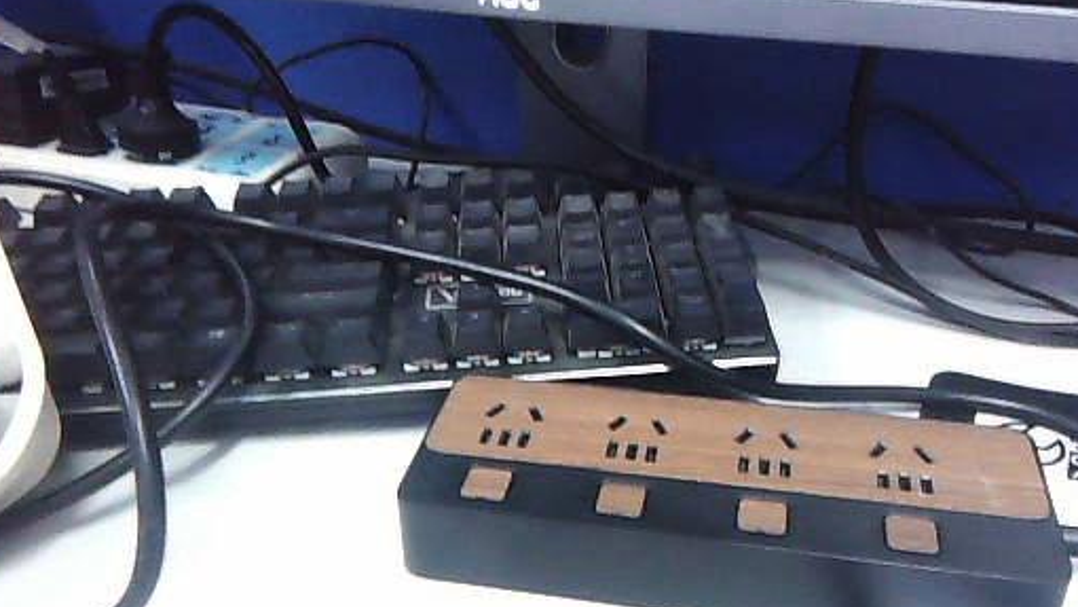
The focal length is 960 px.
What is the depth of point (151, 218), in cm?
39.7
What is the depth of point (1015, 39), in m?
0.322
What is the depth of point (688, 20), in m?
0.345
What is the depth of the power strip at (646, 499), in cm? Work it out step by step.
True span ≈ 19.7 cm
Endpoints: (409, 471), (1063, 549)
Apparent span = √((1063 − 409)² + (549 − 471)²) = 659 px
Depth = focal length × true span / apparent span = 960 × 19.7 / 659 = 28.7 cm
